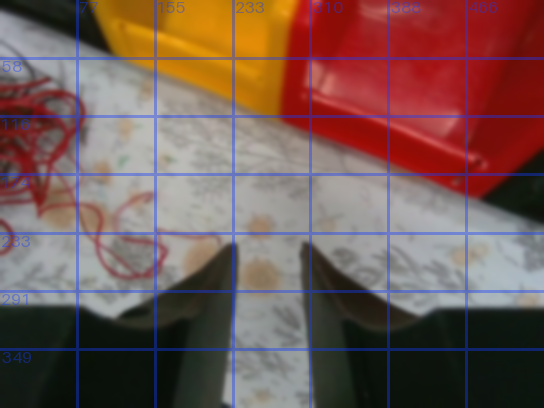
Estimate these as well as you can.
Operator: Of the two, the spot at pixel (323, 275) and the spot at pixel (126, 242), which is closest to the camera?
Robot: spot at pixel (323, 275)
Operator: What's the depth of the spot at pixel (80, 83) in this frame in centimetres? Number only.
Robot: 26.3
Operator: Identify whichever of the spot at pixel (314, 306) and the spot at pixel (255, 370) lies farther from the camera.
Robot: spot at pixel (255, 370)
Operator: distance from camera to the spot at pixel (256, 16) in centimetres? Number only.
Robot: 22.1
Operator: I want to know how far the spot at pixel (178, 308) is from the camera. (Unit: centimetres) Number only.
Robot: 7.6
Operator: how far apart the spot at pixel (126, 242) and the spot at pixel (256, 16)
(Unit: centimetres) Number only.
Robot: 19.7
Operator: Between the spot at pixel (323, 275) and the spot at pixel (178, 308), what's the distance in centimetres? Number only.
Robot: 4.5
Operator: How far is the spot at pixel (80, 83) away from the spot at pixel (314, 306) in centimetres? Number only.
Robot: 26.2
